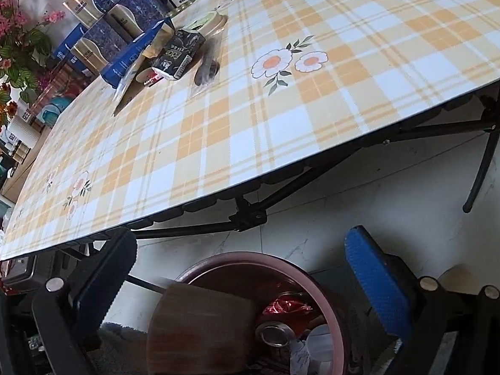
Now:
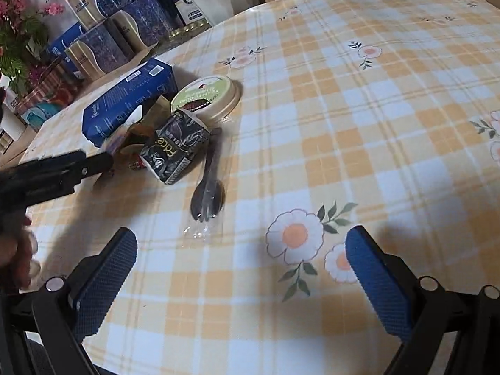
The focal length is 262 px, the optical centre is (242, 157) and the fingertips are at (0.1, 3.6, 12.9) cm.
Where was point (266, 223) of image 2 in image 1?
[250, 65]
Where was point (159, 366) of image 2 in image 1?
[170, 188]
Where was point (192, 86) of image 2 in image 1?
[188, 24]
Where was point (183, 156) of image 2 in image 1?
[185, 54]
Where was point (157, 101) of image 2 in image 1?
[161, 28]
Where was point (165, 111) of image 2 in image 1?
[168, 34]
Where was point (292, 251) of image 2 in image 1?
[270, 70]
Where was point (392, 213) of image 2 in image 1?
[340, 32]
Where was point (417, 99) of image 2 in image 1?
out of view
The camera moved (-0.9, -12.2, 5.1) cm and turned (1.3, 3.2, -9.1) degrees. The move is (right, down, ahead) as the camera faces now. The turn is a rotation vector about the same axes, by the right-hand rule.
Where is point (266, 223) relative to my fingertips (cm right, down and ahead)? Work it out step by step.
Match in image 1: (250, 65)
Lens distortion: small
Without the rotation = (250, 65) rotated by (-1.3, -3.2, 9.1) degrees = (249, 73)
Parallax in y = 73 − 223 = -150 px
Pixels from centre = 73 − 157 = -84 px
Depth = (focal length × move down − pixels from centre × move ahead) ÷ parallax = (262 × (-12.2) − (-84) × 5.1) ÷ (-150) = (-3196.4 − (-428.4)) ÷ (-150) = -2768 ÷ (-150) = 18.5 cm
Right of the camera ≈ 1.8 cm
Down from the camera ≈ 4.8 cm
Offset = (right, down, depth) − fingertips = (1.8, 4.8, 18.5) − (0.1, 3.6, 12.9) = (1.7, 1.2, 5.6) cm
Between the fingers? no
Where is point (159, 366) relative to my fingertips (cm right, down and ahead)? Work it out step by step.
Match in image 1: (170, 188)
Lens distortion: too large to triangulate
Estimated depth ≈ 12.6 cm
Right of the camera ≈ -5.5 cm
Down from the camera ≈ 13.9 cm
Offset = (right, down, depth) − fingertips = (-5.5, 13.9, 12.6) − (0.1, 3.6, 12.9) = (-5.6, 10.3, -0.3) cm
Between the fingers? no
